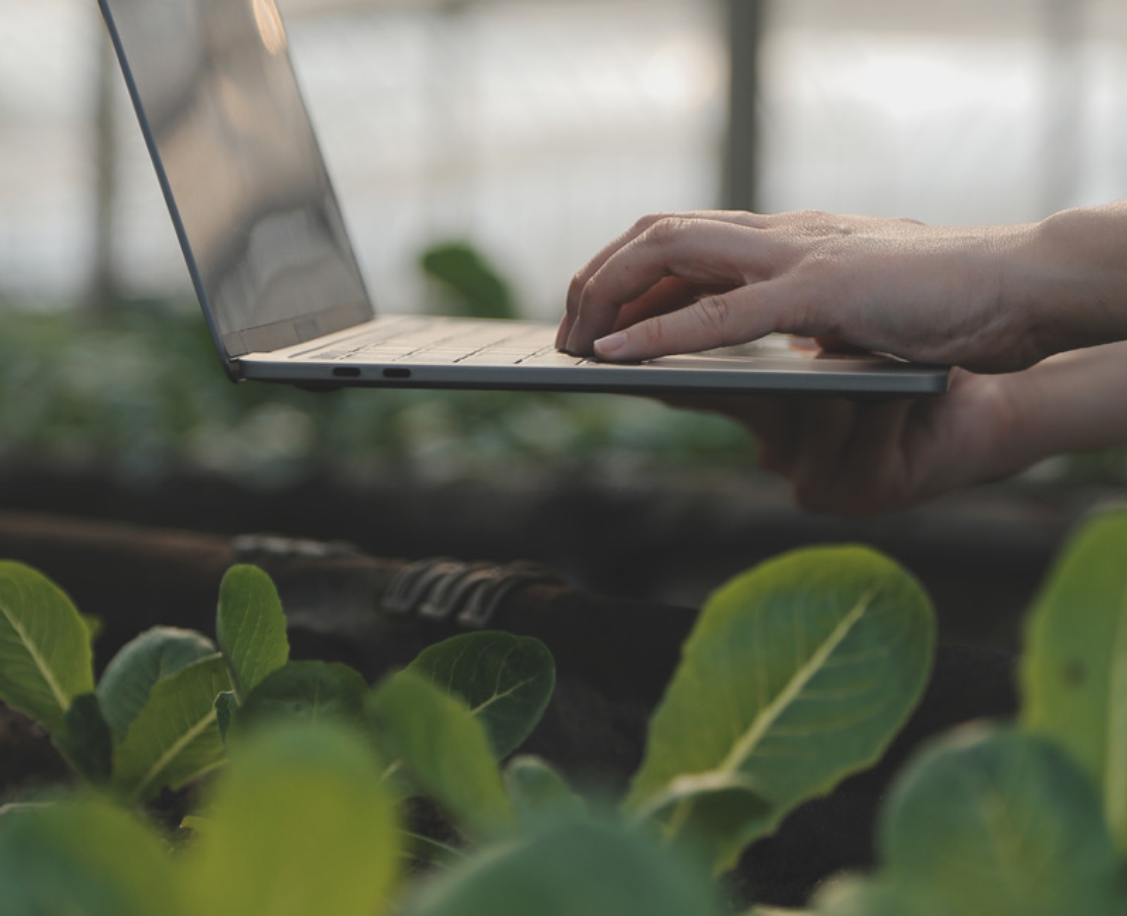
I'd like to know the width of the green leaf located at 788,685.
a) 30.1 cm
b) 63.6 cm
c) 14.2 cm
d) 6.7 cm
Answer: d) 6.7 cm
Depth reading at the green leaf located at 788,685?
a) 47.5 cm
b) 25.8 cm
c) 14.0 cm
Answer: a) 47.5 cm
